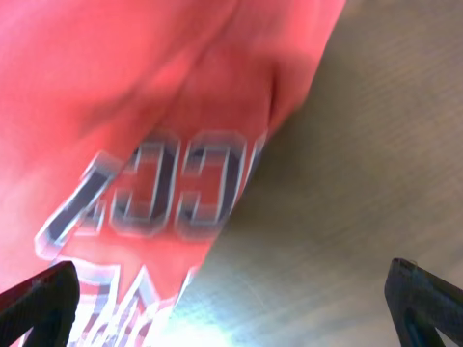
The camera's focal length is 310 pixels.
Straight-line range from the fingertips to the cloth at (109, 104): 12.4 centimetres.
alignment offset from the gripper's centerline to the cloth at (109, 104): 6.7 centimetres to the left and 3.4 centimetres up.
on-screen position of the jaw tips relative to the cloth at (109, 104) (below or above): Below.
